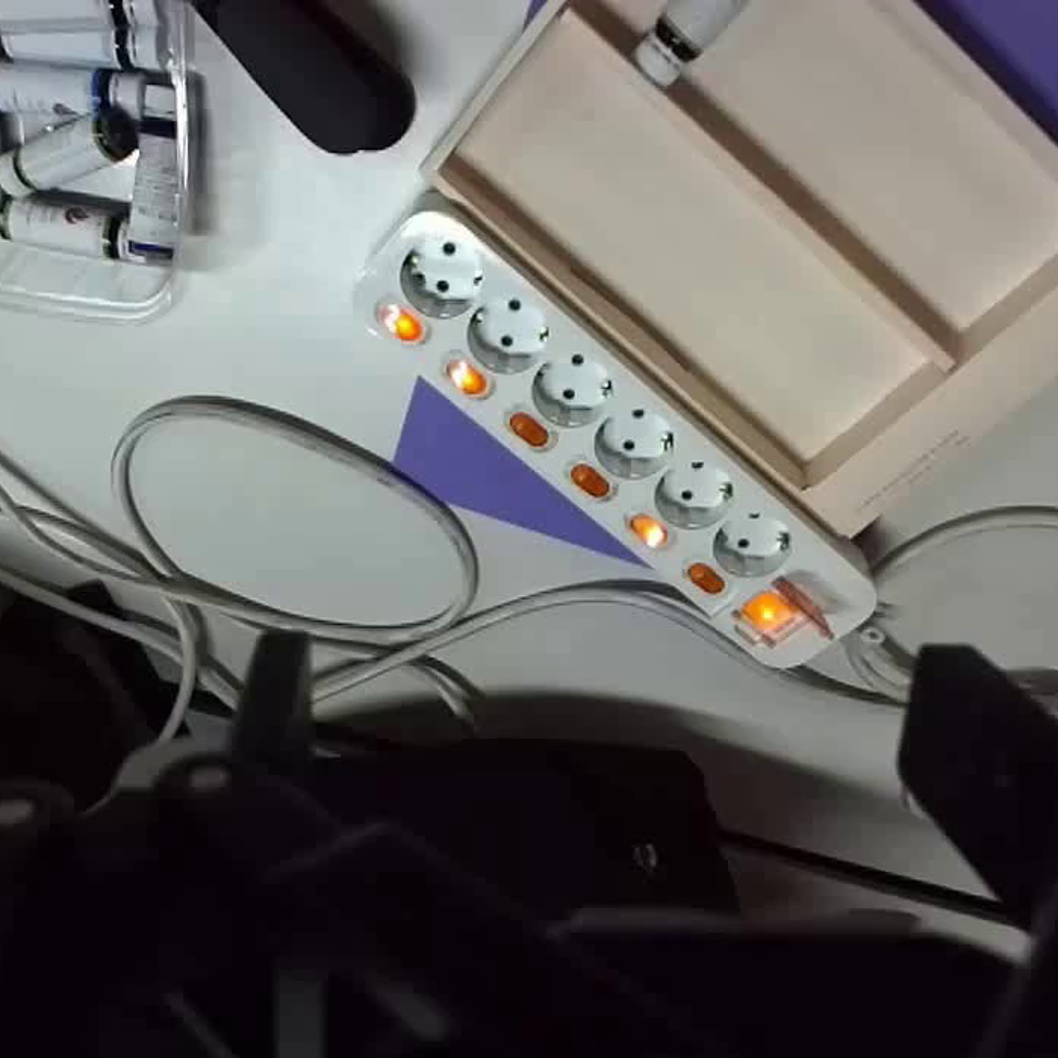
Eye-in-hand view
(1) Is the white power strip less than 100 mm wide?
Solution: Yes
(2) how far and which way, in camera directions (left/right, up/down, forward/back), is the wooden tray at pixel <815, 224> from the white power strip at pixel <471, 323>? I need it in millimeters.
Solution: 159 right, 42 up and 21 back
